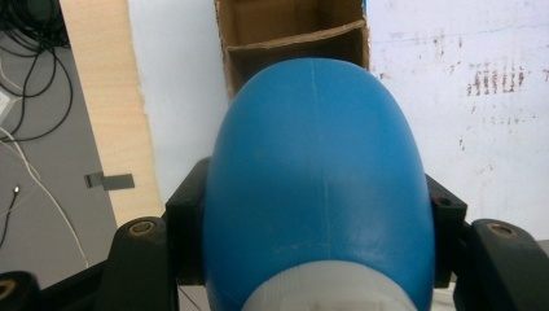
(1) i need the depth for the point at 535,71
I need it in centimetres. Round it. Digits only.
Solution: 36
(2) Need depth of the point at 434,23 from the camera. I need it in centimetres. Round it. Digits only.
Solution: 35
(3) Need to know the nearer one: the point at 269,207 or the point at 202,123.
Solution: point at 269,207
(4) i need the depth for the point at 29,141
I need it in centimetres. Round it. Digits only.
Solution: 107
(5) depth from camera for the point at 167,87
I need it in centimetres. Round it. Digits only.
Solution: 37
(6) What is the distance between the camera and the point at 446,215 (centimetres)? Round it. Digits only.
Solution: 8
